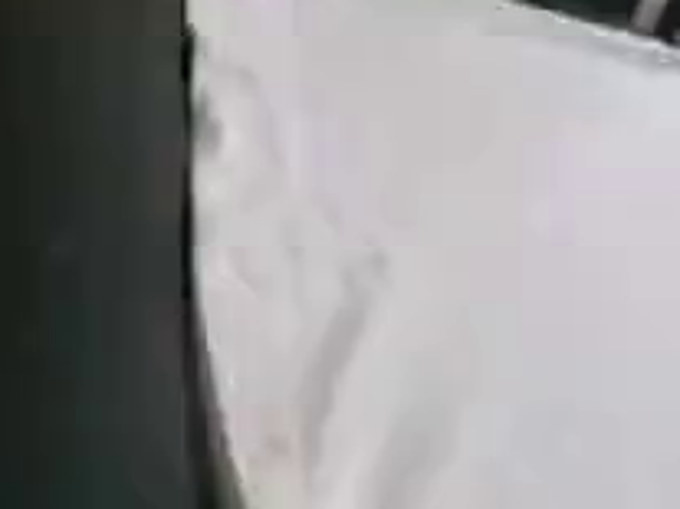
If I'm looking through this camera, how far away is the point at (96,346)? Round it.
12 inches
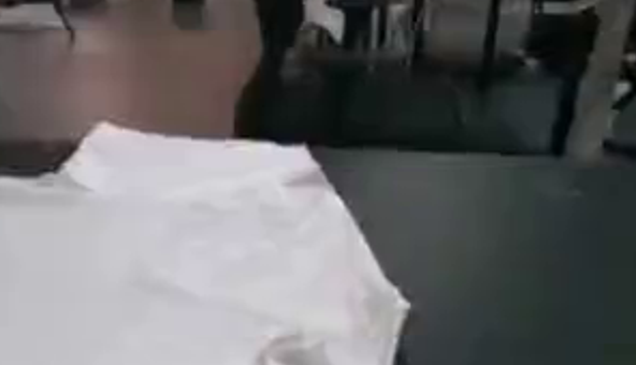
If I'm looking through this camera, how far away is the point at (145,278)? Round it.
16 inches
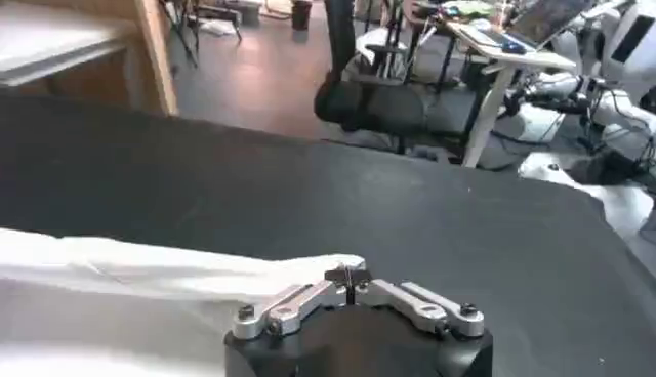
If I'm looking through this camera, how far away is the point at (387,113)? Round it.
64 inches
